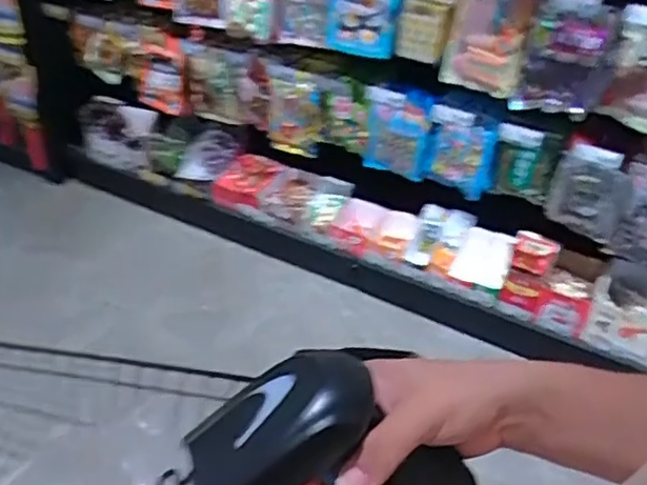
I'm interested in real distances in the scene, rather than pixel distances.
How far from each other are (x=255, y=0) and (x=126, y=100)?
70.1 cm

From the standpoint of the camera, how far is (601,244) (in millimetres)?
1653

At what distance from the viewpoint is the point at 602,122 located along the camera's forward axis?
1.512 m

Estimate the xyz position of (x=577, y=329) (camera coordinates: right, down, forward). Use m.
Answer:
(0.687, 0.237, 1.729)

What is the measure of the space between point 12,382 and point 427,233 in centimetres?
131.8

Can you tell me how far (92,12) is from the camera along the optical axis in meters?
2.092

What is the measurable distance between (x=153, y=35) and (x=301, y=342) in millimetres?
1085

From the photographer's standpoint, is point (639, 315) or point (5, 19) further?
point (5, 19)

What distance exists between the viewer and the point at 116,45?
213.5cm

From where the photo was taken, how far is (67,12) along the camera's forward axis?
2.110 metres

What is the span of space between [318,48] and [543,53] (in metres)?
0.661

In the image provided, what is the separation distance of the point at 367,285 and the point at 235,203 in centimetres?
52.1

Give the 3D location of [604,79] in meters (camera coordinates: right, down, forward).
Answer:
(0.656, -0.381, 1.478)

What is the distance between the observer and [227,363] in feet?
6.781

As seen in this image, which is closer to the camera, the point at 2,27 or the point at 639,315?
the point at 639,315

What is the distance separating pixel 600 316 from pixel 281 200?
1.032 m

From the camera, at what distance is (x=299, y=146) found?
2.092 metres

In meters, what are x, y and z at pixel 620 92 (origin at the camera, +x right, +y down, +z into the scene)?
(0.693, -0.351, 1.476)

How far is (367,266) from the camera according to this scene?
1.992m

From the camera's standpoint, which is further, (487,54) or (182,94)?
(182,94)

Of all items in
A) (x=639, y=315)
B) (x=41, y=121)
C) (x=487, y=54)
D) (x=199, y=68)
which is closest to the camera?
(x=487, y=54)

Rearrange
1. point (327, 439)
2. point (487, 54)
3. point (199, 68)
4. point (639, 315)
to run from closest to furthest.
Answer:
point (327, 439) → point (487, 54) → point (639, 315) → point (199, 68)

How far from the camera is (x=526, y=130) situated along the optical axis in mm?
1552
